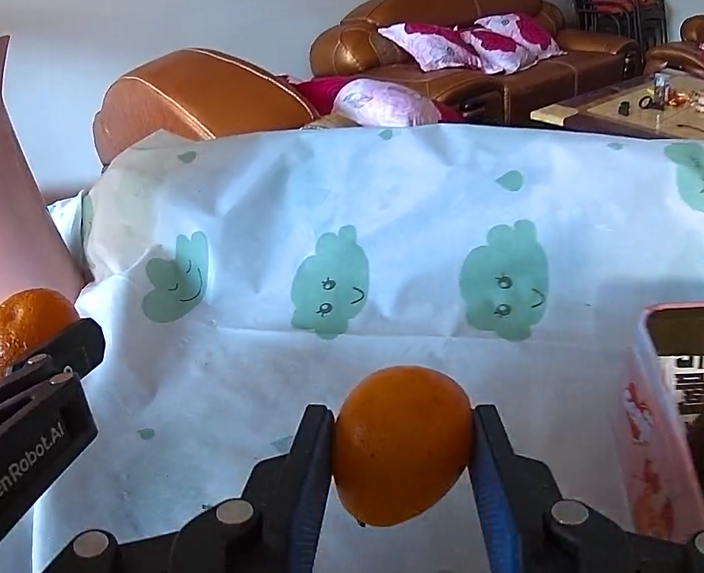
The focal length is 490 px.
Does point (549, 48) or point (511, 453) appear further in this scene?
point (549, 48)

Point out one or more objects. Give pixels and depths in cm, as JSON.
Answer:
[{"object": "tin box", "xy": [653, 446], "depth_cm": 12.3}, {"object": "mandarin", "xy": [27, 323], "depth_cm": 15.3}]

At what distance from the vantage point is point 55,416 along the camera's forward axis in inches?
3.99

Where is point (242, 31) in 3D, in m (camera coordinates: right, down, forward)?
(-0.578, -1.282, 2.184)

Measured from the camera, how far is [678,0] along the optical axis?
2.855 m

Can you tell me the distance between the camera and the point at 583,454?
0.160 metres

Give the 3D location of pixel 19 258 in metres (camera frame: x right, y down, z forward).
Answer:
(-0.218, -0.019, 0.264)

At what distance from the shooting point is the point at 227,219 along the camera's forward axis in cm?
28.1

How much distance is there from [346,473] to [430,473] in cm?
1.9

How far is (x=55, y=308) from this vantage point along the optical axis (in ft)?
0.539

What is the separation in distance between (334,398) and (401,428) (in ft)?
0.349

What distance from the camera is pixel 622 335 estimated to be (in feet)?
0.657

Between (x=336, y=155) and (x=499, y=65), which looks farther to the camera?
(x=499, y=65)

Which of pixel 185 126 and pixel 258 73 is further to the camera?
pixel 258 73

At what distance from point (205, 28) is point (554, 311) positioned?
2.387 meters

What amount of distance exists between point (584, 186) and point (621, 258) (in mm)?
41

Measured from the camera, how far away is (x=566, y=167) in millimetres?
231

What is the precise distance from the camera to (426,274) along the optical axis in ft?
0.801
